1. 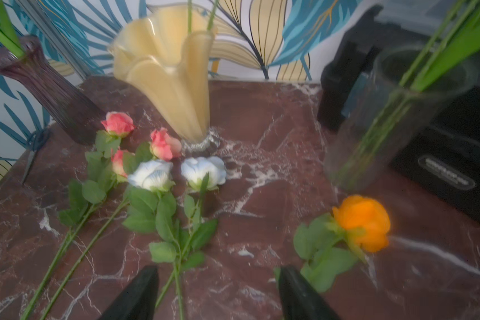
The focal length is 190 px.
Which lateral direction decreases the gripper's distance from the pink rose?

left

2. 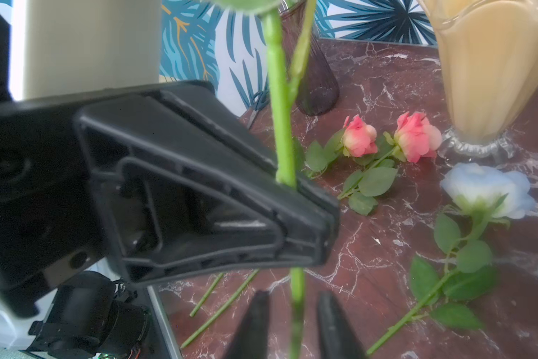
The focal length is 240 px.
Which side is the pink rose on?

right

